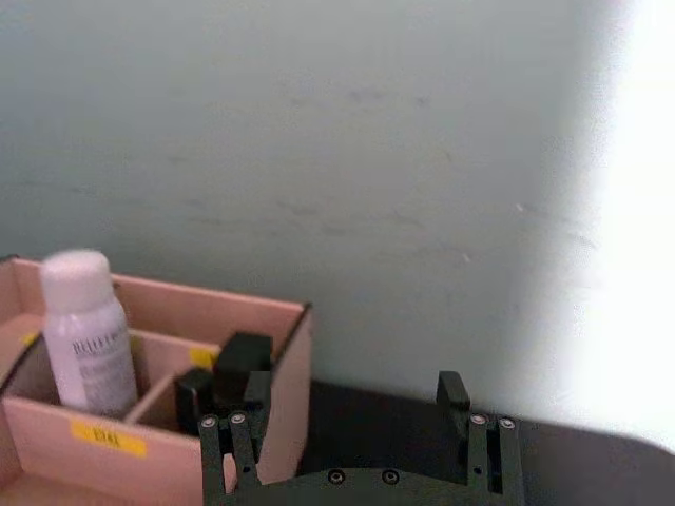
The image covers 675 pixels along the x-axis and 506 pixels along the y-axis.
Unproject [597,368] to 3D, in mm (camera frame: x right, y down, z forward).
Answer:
(249, 109, 390)

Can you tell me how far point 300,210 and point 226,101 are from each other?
0.12 metres

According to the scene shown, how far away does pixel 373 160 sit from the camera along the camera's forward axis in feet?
1.18

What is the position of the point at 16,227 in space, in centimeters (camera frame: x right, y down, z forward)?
(-35.9, -3.0, 46.4)

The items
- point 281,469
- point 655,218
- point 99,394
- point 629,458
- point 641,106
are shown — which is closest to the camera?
point 99,394

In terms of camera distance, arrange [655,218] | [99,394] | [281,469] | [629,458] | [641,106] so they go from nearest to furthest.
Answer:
[99,394], [281,469], [641,106], [655,218], [629,458]

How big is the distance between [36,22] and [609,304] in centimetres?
57.3

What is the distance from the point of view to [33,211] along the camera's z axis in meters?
0.45

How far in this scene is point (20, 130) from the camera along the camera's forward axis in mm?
417

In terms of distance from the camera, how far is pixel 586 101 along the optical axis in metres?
0.31

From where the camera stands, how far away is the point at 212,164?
0.39m

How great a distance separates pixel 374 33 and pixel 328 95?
0.06 metres

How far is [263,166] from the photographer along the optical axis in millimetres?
381

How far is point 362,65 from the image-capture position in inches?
13.14

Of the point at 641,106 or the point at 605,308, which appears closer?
the point at 641,106

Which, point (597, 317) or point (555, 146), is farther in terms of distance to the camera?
point (597, 317)

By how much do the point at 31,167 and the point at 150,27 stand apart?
0.672 ft

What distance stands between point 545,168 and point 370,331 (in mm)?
219

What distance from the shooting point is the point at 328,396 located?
41.8 centimetres

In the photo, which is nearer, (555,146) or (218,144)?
(555,146)

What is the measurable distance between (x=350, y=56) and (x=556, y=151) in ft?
0.60

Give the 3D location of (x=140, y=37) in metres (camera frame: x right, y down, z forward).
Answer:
(-0.169, -0.189, 0.359)

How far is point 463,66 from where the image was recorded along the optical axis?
321mm
